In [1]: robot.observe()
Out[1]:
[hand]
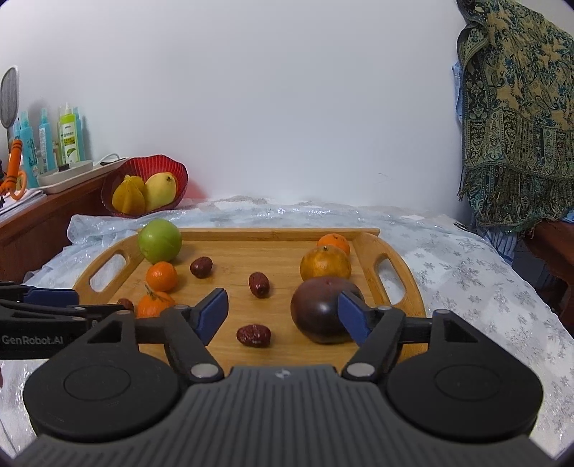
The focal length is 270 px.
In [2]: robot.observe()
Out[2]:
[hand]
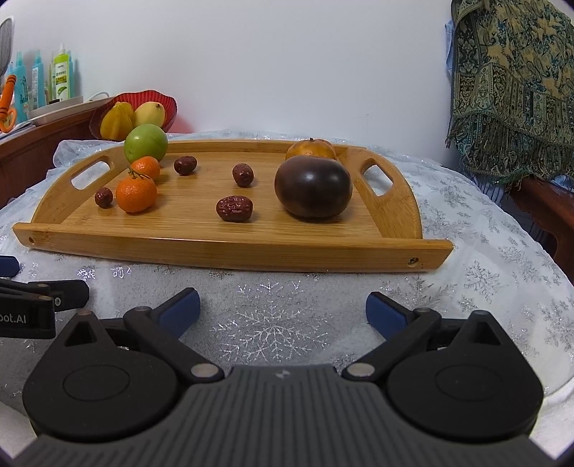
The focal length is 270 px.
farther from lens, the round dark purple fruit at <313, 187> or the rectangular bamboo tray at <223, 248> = The round dark purple fruit.
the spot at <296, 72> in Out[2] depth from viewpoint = 0.580 m.
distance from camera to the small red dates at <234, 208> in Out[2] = 0.203 m.
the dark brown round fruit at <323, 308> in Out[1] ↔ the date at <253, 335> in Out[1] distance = 0.061 m.
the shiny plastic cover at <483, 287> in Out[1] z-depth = 0.283 m.
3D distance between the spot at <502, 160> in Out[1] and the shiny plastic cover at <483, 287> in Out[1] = 0.343 m.
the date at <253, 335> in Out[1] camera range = 0.207 m.
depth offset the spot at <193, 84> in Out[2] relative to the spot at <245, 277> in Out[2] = 0.439 m.
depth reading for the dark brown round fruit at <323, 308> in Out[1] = 0.201 m.
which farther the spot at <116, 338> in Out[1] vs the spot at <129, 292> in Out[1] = The spot at <129, 292> in Out[1].
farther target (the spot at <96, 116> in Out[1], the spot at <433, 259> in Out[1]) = The spot at <96, 116> in Out[1].
